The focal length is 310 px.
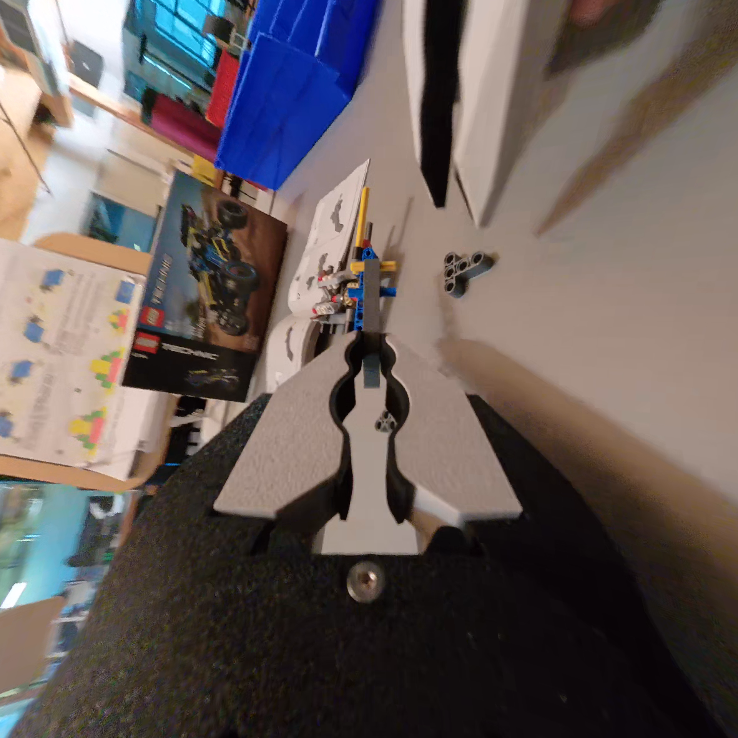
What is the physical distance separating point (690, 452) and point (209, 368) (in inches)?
16.60

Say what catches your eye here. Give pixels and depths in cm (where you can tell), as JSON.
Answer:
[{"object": "small grey T-piece", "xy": [463, 271], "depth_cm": 15.1}, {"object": "worktop", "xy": [599, 359], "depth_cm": 10.4}, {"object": "half-built model", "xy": [343, 295]}, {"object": "instruction booklet", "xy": [319, 247], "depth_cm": 32.4}]

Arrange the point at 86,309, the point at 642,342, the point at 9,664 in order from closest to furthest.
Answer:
the point at 642,342 → the point at 86,309 → the point at 9,664

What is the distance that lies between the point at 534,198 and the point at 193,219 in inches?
15.04

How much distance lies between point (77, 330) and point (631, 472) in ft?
1.976

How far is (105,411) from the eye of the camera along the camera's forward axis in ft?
1.423

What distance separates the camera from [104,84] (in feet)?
16.122

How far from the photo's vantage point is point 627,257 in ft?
0.340

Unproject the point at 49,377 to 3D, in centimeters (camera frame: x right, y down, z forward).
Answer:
(-44.1, 1.1, 42.8)

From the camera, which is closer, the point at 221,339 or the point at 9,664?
the point at 221,339

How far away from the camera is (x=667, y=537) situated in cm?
8.3

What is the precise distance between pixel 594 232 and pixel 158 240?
414mm

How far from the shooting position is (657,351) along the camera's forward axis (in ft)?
0.303

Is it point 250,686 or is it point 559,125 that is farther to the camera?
point 559,125

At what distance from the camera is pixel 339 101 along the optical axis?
13.87 inches

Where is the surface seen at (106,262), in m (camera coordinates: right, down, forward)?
(-0.379, -0.153, 0.446)

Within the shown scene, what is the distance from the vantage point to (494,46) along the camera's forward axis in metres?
0.082

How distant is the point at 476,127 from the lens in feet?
0.321
